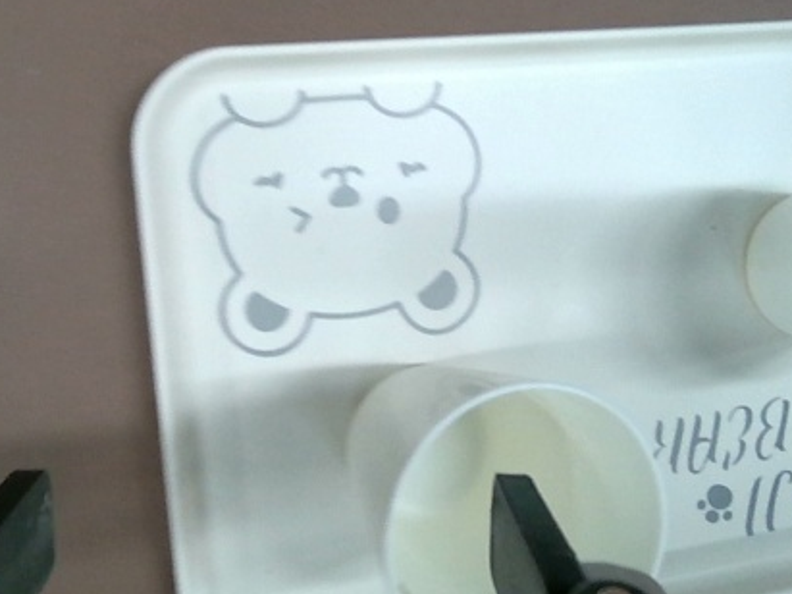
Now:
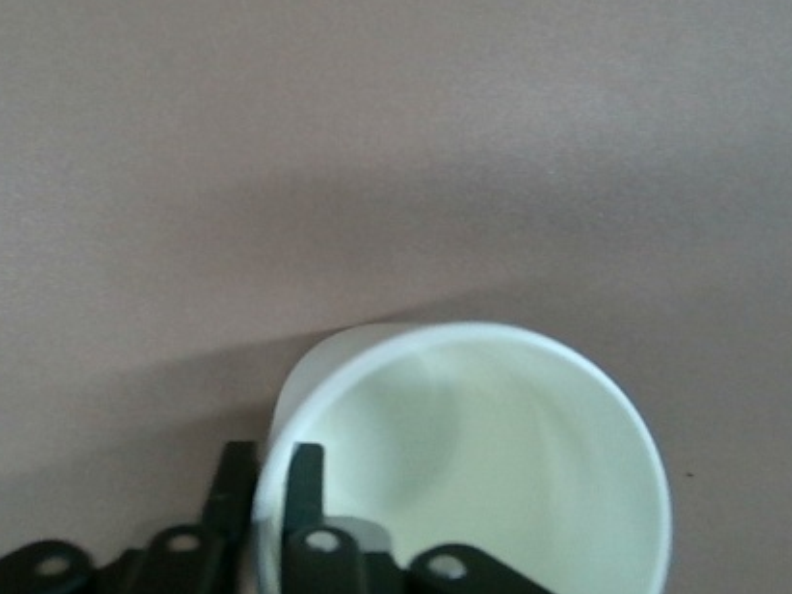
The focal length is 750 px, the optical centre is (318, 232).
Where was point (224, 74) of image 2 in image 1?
out of view
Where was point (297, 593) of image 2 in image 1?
on the gripper
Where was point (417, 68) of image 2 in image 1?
out of view
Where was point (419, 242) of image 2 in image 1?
out of view
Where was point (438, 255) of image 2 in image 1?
out of view
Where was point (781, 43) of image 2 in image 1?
out of view
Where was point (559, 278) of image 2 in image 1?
out of view
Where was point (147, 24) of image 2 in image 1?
out of view
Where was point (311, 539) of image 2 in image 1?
on the gripper
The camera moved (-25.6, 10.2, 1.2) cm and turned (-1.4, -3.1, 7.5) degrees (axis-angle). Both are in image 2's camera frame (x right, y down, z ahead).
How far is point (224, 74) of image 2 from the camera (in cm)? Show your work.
Match in image 1: out of view, so can't triangulate
Depth by eye: about 20.8 cm
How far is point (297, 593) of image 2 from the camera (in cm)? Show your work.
Match in image 1: it moves with the camera, so can't triangulate
Depth by eye: about 10.4 cm
